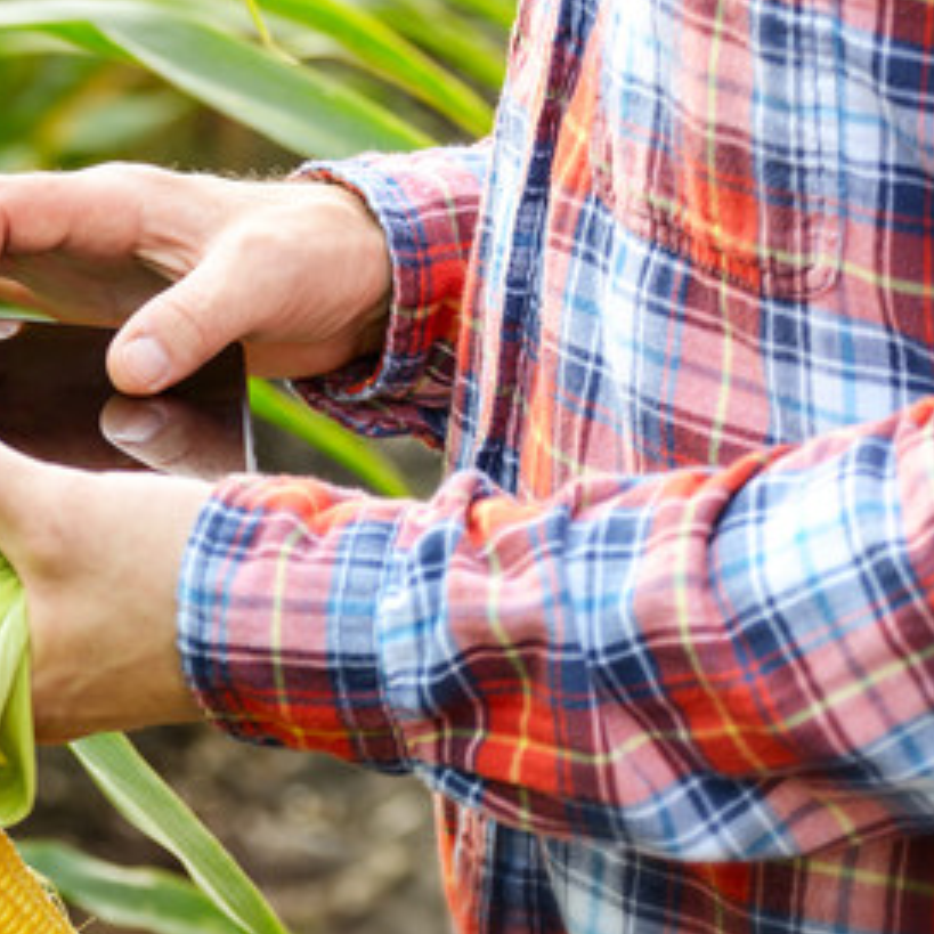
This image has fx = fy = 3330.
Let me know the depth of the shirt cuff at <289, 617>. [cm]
94
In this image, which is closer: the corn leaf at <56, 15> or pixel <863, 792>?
pixel <863, 792>
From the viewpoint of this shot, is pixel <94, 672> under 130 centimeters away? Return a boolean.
true
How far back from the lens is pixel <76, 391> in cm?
105
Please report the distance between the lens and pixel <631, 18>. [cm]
101
